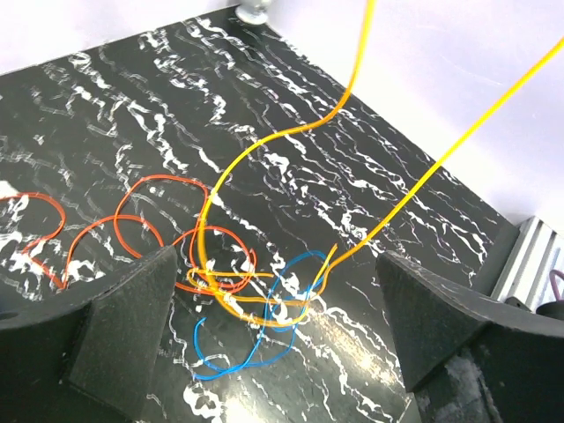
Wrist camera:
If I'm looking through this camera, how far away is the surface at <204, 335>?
about 386 millimeters

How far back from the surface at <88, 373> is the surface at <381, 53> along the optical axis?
about 574 millimeters

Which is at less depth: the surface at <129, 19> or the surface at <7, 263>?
the surface at <7, 263>

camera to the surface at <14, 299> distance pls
about 353 millimeters

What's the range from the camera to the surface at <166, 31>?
about 634 millimeters

